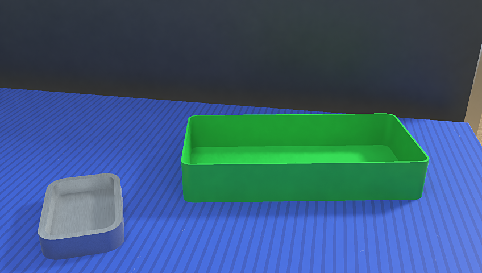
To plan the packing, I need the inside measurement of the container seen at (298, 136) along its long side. 35 cm
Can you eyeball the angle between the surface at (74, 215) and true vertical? 90°
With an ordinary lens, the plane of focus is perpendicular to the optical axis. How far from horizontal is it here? 64°
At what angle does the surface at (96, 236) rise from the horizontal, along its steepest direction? 89°
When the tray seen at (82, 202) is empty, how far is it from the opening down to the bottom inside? 2 cm
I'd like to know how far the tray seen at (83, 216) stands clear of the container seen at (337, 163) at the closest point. 9 cm
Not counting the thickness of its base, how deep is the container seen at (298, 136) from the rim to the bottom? 6 cm
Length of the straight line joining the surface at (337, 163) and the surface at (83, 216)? 35 cm
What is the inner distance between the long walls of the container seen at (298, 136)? 17 cm
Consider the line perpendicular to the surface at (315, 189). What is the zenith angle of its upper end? 90°
